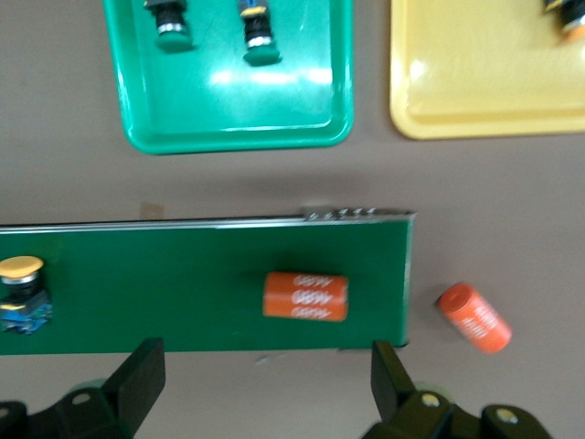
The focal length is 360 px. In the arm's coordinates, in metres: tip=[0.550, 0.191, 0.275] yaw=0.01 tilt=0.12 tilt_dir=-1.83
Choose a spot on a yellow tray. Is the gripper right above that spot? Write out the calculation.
Yellow tray: at (480, 68)
Spot straight below the gripper: (288, 231)
Error right in the picture ≈ 0.211 m
Error up in the picture ≈ 0.168 m
Picture right, in the arm's axes = (cos(yaw), sin(yaw)) = (cos(0.01), sin(0.01)) = (1.000, 0.010)
Picture up, in the arm's axes = (-sin(yaw), cos(yaw)) = (-0.010, 1.000)
Move = error right * picture right + error up * picture up = 0.211 * (1.000, 0.010) + 0.168 * (-0.010, 1.000) = (0.209, 0.170) m
New position = tip + move = (0.550, 0.191) + (0.209, 0.170) = (0.759, 0.361) m
Length of the move = sqrt(0.209^2 + 0.170^2) = 0.269 m
Lined up (within 0.02 m)? 0.269 >= 0.02, so no
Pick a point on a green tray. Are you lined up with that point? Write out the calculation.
Green tray: at (197, 100)
Spot straight below the gripper: (288, 231)
Error right in the picture ≈ -0.104 m
Error up in the picture ≈ 0.138 m
Picture right, in the arm's axes = (cos(yaw), sin(yaw)) = (cos(0.01), sin(0.01)) = (1.000, 0.010)
Picture up, in the arm's axes = (-sin(yaw), cos(yaw)) = (-0.010, 1.000)
Move = error right * picture right + error up * picture up = -0.104 * (1.000, 0.010) + 0.138 * (-0.010, 1.000) = (-0.105, 0.137) m
New position = tip + move = (0.550, 0.191) + (-0.105, 0.137) = (0.445, 0.328) m
Length of the move = sqrt((-0.105)^2 + 0.137^2) = 0.173 m
Lined up (within 0.02 m)? 0.173 >= 0.02, so no
